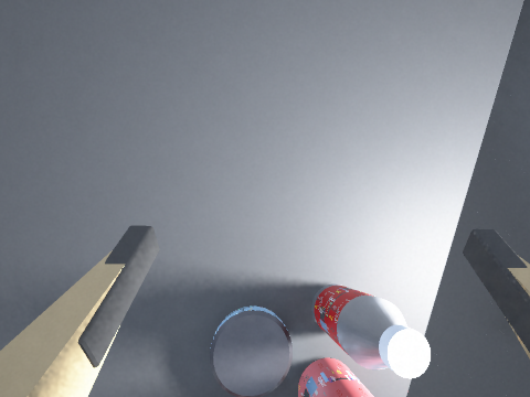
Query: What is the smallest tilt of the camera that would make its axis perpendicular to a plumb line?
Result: 79 degrees.
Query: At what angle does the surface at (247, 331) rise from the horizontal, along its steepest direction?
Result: 0 degrees.
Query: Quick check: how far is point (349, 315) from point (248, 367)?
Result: 5 inches.
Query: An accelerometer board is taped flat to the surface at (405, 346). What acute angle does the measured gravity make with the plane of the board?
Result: 90 degrees.
